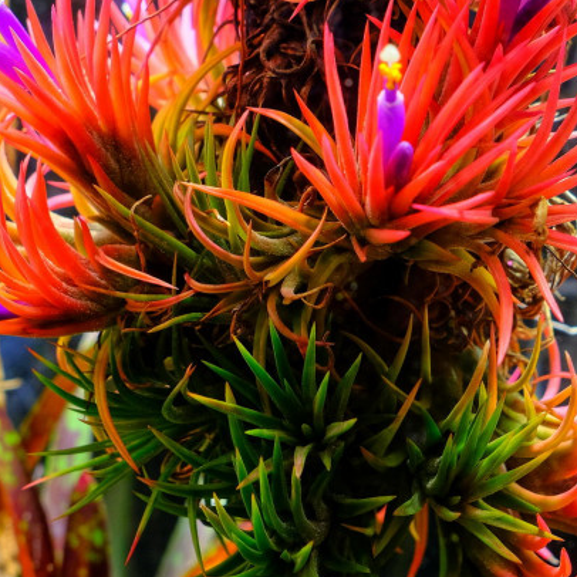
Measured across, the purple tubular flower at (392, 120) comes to 0.7 centimetres.
